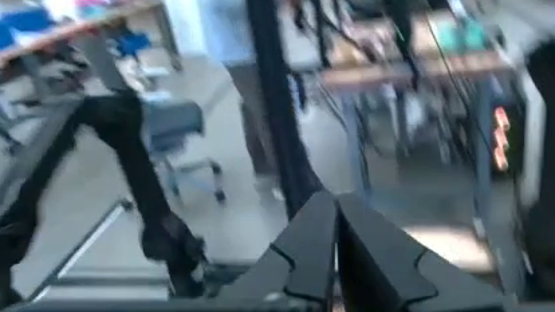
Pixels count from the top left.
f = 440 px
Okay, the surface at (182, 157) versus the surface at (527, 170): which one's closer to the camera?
The surface at (527, 170)

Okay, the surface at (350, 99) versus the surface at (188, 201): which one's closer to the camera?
The surface at (350, 99)

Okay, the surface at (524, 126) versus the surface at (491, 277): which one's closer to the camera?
The surface at (491, 277)

